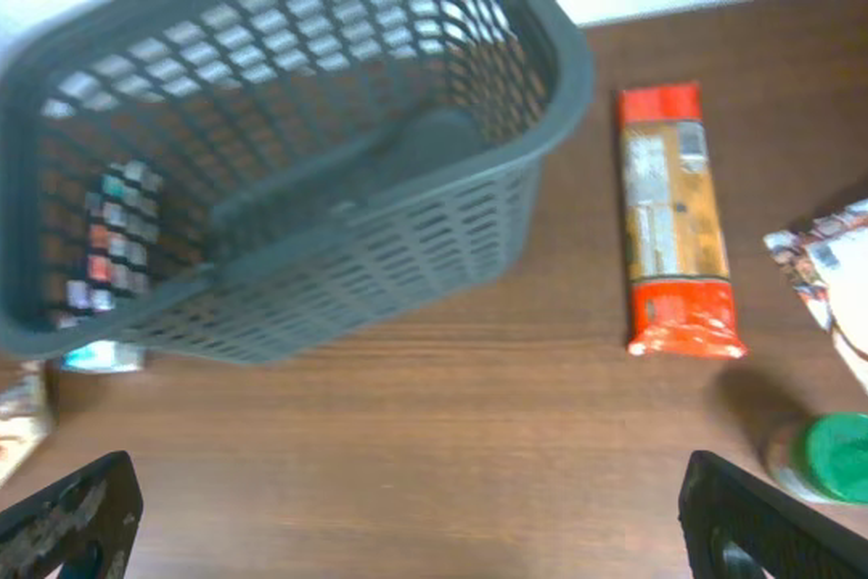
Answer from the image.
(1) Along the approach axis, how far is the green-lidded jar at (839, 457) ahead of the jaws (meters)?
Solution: The green-lidded jar at (839, 457) lies ahead of the gripper tips, along the gripper axis, by 0.224 m.
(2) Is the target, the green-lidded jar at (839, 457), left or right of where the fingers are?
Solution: The green-lidded jar at (839, 457) lies to the gripper's right.
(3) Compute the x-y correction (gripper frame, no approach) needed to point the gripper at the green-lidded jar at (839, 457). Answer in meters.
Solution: The sideways and vertical offset from the gripper's axis to the green-lidded jar at (839, 457) is 0.310 m right and 0.199 m down.
